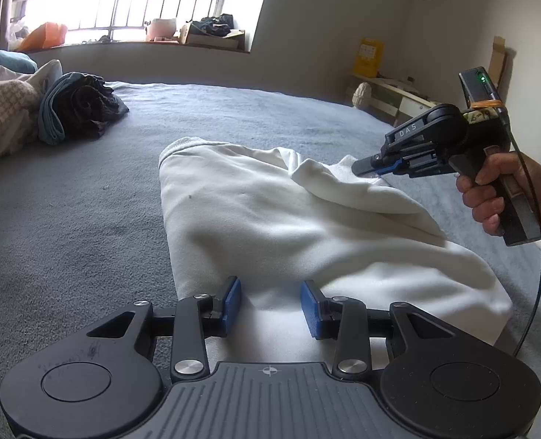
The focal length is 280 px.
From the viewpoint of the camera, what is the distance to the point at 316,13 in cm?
137.9

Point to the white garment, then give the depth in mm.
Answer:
[270, 223], 186 mm

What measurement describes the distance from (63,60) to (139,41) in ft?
1.420

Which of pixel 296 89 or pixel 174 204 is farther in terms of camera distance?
pixel 296 89

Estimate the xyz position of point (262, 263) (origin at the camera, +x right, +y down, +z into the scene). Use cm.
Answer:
(-0.5, 2.6, 16.5)

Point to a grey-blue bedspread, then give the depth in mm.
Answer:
(67, 216), 192 mm

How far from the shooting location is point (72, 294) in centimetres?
13.9

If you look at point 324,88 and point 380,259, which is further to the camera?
point 324,88

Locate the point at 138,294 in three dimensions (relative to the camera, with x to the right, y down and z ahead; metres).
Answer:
(-0.083, 0.047, 0.155)

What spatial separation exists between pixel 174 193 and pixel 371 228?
149 mm

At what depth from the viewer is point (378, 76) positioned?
1640mm

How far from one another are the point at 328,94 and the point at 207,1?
1237mm

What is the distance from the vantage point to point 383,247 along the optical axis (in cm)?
17.8

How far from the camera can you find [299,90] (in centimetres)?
166.2

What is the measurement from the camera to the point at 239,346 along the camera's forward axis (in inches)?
5.02

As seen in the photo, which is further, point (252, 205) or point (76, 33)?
point (76, 33)

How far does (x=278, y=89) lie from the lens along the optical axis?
160.7 centimetres

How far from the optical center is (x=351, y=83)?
1708mm

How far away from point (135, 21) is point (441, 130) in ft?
7.212
